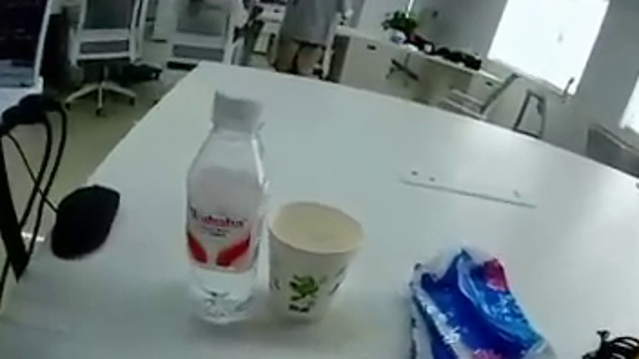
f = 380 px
**Question:** If I exchange the positions of the black mouse and the paper cup, which way does the paper cup travel in this photo, right or left? Answer in JSON.
**Answer:** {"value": "left"}

**Question:** If you reflected this image in a mirror held along its side edge, would the reflection show the black mouse to the right or left of the paper cup? Answer in JSON.
**Answer:** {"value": "right"}

